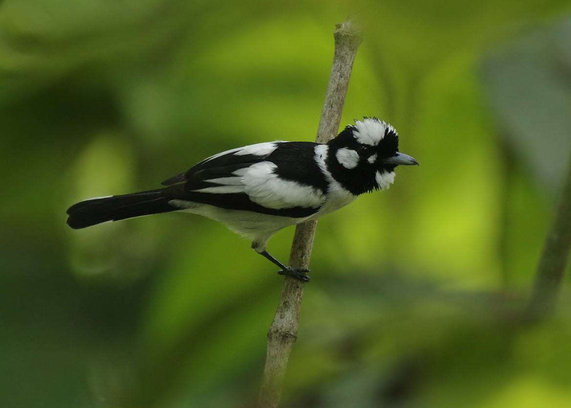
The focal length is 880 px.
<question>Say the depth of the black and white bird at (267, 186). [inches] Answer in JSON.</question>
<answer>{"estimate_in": 15.5}</answer>
